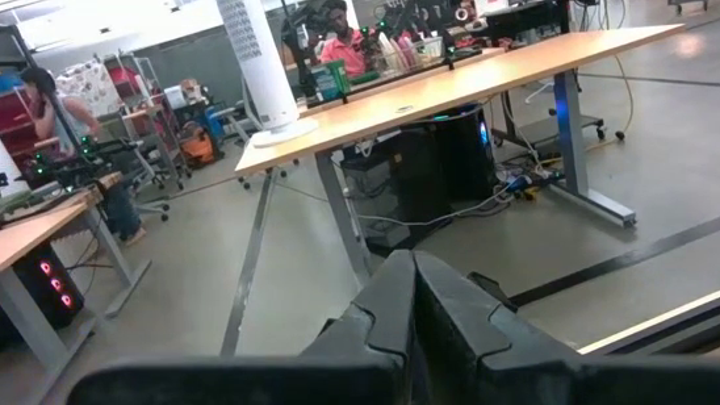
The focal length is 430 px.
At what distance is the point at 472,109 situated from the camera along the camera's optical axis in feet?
7.537

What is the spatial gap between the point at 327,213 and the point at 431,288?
115.57 inches

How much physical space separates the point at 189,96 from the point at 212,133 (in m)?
0.612

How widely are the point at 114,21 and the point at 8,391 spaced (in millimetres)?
3109

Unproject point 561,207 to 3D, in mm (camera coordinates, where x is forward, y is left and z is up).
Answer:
(2150, -1037, -23)

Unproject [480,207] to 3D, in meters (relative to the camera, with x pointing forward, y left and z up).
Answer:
(2.343, -0.667, -0.024)

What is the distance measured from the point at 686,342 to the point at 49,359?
8.807 ft

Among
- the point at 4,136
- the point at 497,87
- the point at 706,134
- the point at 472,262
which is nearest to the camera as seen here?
the point at 497,87

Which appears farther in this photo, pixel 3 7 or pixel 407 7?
pixel 3 7

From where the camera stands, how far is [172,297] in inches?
101.51

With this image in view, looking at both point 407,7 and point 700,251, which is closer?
point 700,251

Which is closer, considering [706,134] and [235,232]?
[706,134]

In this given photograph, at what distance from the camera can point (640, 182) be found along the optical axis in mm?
2130

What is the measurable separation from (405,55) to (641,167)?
1437mm

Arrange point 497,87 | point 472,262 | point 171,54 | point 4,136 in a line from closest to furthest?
point 497,87
point 472,262
point 4,136
point 171,54

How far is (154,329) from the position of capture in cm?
230.6

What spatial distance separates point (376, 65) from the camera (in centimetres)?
246.1

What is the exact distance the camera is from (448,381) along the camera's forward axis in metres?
0.074

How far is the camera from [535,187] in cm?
239.2

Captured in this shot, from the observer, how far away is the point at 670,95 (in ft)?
10.057

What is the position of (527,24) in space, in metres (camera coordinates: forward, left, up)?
(2.591, -1.047, 1.114)

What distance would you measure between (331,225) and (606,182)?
163.9 cm

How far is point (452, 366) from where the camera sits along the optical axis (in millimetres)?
71
